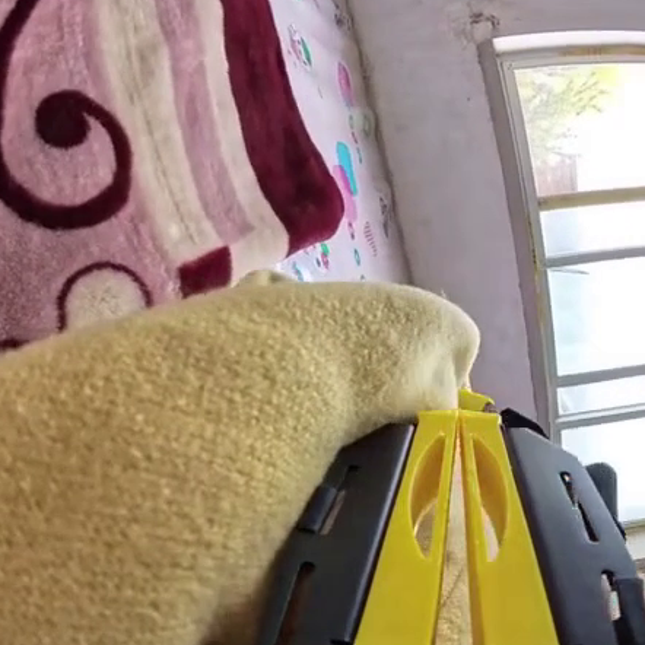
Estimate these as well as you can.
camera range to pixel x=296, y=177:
531 mm
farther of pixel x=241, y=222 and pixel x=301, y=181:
Pixel x=301, y=181
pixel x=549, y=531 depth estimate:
65 mm
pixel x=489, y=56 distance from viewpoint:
1183 mm
